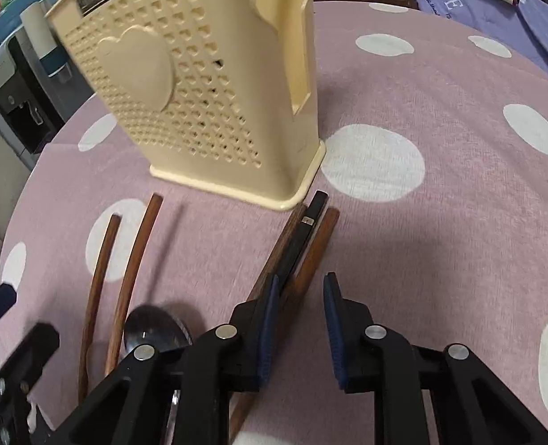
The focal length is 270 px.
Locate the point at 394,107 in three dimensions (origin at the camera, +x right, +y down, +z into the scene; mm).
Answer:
(96, -93, 192)

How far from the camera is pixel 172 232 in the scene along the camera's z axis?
174 mm

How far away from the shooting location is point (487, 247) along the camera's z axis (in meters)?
0.121

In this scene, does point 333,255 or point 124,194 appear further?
point 124,194

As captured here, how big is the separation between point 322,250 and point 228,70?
0.325ft

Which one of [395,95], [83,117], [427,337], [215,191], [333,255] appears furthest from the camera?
[83,117]

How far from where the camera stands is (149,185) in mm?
204

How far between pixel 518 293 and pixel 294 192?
146mm

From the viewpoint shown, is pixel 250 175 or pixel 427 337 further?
pixel 250 175

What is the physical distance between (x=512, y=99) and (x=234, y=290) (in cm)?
30.5

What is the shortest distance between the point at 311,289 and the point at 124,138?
0.248 metres

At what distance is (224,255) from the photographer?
15.7 cm

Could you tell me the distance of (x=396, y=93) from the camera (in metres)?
0.201

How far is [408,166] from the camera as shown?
160 millimetres

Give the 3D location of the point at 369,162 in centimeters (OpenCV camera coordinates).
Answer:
(6.2, -3.9, 16.9)

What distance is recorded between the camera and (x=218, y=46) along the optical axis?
7.8 centimetres

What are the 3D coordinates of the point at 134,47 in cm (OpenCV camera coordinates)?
(-6.3, -7.4, 9.0)

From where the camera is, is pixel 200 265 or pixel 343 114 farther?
pixel 343 114

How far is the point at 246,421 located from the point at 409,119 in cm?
22.6

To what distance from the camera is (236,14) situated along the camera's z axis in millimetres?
67

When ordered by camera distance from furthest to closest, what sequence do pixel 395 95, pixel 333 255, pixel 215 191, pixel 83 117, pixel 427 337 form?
pixel 83 117, pixel 395 95, pixel 215 191, pixel 333 255, pixel 427 337

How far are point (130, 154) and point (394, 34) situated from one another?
34.5 centimetres

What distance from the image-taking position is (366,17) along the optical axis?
1.040ft
